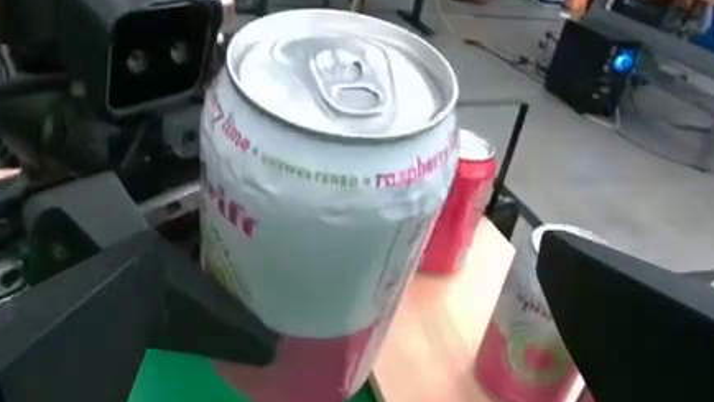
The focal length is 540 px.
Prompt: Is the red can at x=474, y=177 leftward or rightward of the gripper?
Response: Confirmed: right.

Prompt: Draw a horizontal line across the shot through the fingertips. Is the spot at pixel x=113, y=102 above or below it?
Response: In the shot, the spot at pixel x=113, y=102 is above the fingertips.

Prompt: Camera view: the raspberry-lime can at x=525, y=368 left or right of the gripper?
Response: From what I can see, right.

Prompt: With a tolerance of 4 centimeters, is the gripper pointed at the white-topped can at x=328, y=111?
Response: yes

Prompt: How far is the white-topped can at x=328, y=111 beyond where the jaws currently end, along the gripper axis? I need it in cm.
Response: 1.6 centimeters in the pointing direction.

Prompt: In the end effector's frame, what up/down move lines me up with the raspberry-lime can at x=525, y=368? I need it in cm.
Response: Move the gripper 18.6 centimeters down.

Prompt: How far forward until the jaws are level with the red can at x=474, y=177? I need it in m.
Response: 0.301 meters.

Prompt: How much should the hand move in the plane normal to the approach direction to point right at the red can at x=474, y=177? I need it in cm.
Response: Move the gripper 11.9 centimeters right and 10.2 centimeters down.

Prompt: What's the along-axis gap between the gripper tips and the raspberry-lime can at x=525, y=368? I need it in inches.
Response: Estimated 7.0 inches.

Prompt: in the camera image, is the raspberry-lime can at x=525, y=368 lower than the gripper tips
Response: Yes.

